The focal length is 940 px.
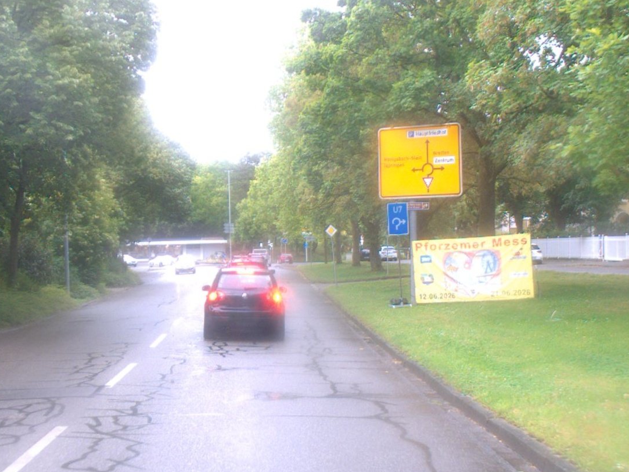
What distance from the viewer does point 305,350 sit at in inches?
697

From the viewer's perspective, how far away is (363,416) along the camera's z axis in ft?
32.8

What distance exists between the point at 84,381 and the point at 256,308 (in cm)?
673

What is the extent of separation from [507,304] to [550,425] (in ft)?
53.0

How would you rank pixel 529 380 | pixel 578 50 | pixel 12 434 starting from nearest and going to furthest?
pixel 12 434
pixel 529 380
pixel 578 50

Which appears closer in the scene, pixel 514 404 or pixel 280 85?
pixel 514 404

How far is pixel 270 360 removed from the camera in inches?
620

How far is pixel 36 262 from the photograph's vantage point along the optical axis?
37.2 metres

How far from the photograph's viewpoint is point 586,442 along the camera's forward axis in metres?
7.60

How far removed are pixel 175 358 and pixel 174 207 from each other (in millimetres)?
48309

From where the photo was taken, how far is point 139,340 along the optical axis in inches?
779

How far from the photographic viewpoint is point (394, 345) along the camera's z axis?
57.9 ft

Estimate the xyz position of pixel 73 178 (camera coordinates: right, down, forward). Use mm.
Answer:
(-8277, -1871, 31982)

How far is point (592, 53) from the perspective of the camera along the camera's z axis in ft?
43.1

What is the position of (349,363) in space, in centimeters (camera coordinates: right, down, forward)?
(58, 201, 1547)

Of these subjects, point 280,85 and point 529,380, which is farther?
point 280,85

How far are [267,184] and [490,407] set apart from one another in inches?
2578

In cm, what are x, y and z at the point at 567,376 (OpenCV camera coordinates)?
(306, 162, 1144)

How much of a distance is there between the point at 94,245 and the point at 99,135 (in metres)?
23.1

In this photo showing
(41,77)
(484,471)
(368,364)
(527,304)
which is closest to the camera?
(484,471)

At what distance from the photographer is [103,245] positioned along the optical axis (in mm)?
44520

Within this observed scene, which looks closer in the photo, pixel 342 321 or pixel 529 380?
pixel 529 380

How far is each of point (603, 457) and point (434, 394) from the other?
5.02 metres
